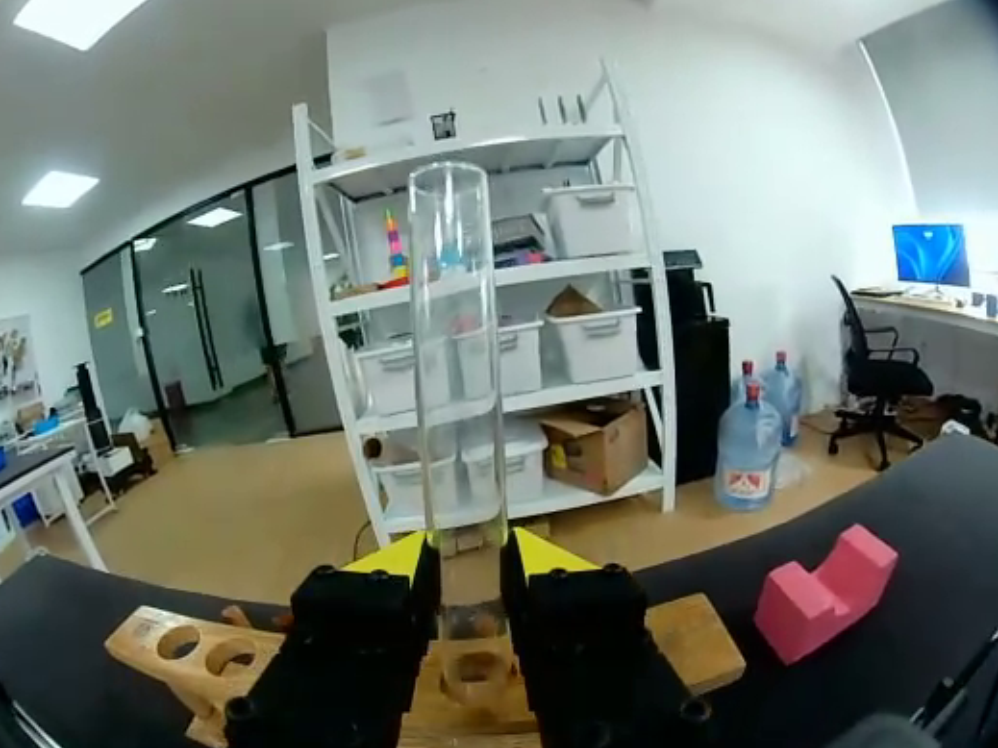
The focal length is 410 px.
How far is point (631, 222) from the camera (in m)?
1.249
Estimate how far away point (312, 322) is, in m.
3.071
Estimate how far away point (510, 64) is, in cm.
148.1
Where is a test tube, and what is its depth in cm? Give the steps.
Pixel: (447, 193)
Edge pixels: (417, 436), (500, 432)
Size in pixels = √((500 - 417)² + (436 - 432)²) = 83 px
Physical size ≈ 2.1 cm
Depth = focal length × physical size / size in pixels = 410 × 2.1 / 83 = 10.4 cm
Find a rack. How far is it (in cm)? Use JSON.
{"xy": [345, 197], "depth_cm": 151.6}
